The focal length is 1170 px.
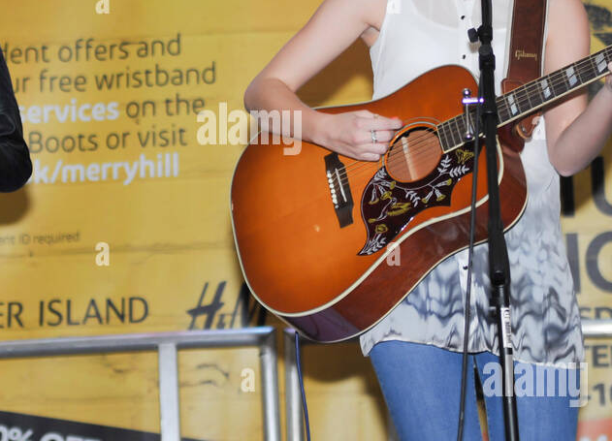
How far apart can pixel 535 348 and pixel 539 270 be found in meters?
0.17

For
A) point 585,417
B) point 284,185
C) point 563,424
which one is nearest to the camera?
point 563,424

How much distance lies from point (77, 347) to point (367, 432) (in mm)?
1175

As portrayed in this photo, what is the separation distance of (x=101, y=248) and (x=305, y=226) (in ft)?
6.72

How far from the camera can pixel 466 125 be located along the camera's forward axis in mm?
2612

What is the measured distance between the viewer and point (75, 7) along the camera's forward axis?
4.69 m

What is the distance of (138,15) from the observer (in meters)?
4.69

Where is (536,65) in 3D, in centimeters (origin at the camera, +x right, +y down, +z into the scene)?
(51, -34, 257)

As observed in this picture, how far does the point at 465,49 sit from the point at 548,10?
0.20 meters

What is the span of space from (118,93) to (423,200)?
2318 mm

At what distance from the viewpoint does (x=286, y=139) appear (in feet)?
9.29

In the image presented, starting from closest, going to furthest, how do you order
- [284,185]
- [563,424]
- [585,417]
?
[563,424] → [284,185] → [585,417]

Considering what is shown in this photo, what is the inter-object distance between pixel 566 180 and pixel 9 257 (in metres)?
2.23

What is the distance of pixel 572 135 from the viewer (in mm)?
2551

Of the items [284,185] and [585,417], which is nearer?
[284,185]

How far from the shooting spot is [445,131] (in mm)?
2634

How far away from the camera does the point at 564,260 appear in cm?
251

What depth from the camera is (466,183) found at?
2.59 m

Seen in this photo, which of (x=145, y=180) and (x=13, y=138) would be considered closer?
(x=13, y=138)

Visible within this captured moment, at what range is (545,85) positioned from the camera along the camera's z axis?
2.55 meters

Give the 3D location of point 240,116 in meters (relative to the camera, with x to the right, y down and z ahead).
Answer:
(-0.27, -0.42, 4.68)

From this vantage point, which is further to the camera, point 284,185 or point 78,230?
point 78,230

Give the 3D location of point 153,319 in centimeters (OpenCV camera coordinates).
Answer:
(-61, 39, 463)
